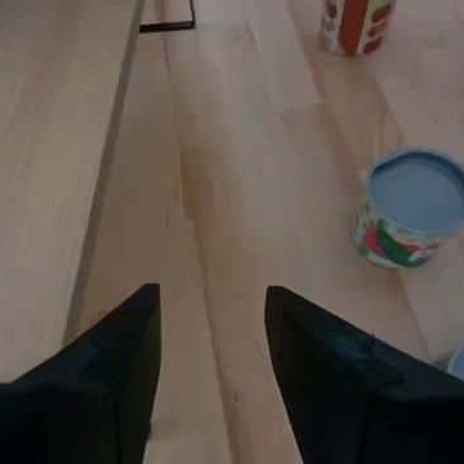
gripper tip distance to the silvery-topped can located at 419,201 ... 0.211 m
